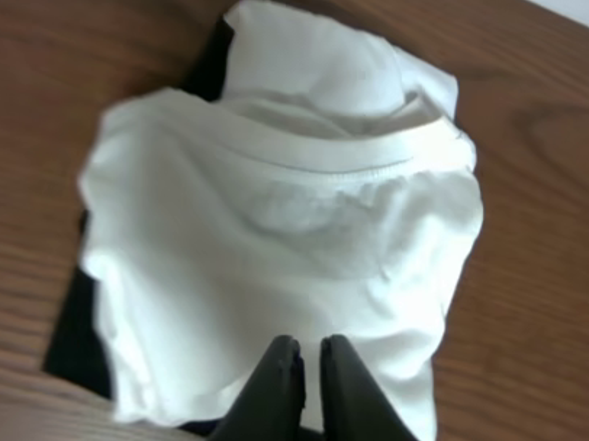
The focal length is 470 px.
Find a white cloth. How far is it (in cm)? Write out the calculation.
Position in the image: (285, 206)
Opposite edges: (84, 202), (476, 234)
Size in pixels = √((476 − 84)² + (234 − 202)²) = 393 px
Actual size ≈ 19.5 cm
Depth = focal length × actual size ÷ size in pixels = 470 × 19.5 ÷ 393 = 23.3 cm
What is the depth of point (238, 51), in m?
0.25
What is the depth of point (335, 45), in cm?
26.1
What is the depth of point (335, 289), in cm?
23.3
